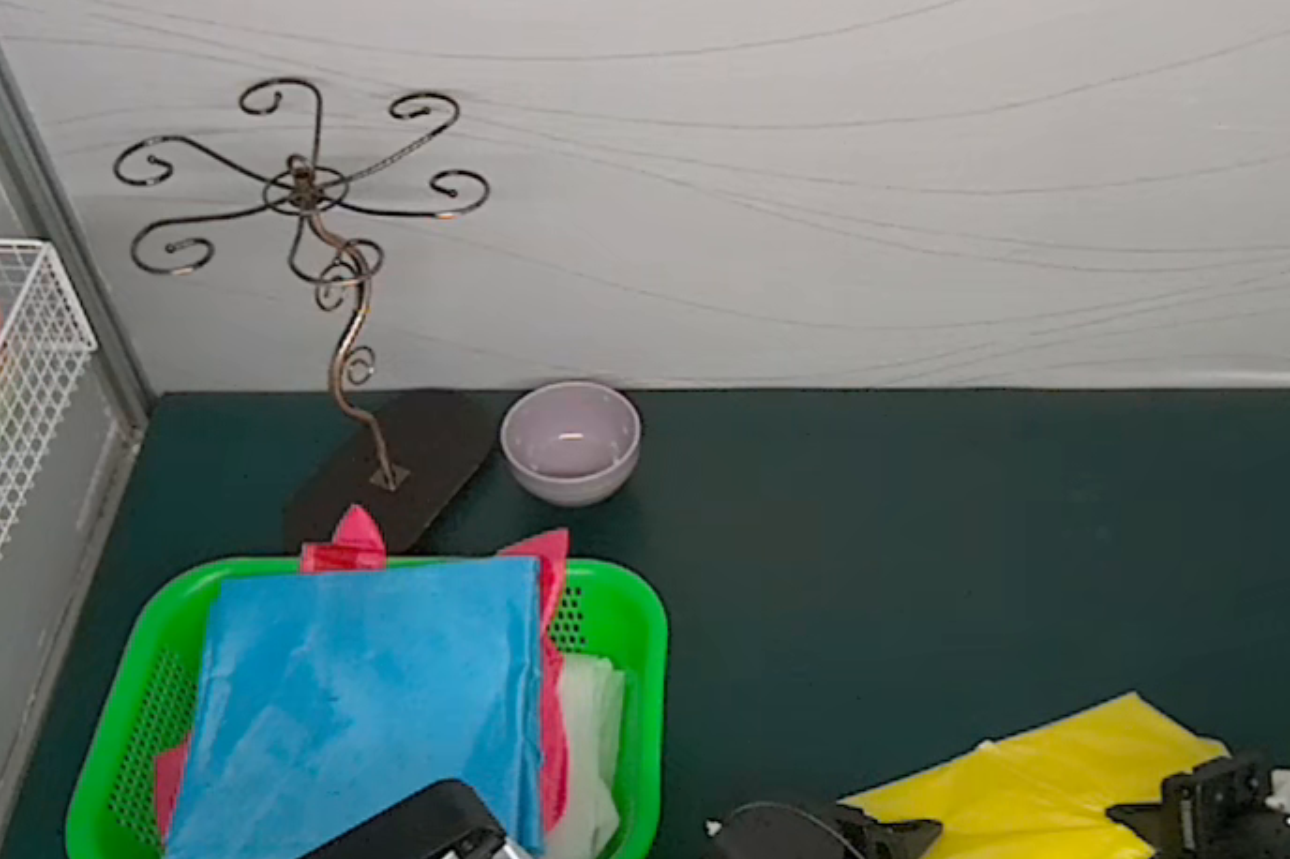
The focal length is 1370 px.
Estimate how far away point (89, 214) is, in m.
1.10
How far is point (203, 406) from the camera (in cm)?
122.5
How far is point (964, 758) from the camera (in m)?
0.98
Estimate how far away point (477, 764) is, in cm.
90.0
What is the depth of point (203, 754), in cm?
90.0
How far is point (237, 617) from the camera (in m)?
0.97
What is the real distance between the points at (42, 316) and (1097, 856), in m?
0.69
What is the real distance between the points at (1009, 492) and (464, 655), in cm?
50.0
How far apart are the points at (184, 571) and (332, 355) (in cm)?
19.0
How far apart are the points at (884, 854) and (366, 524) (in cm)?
46.3
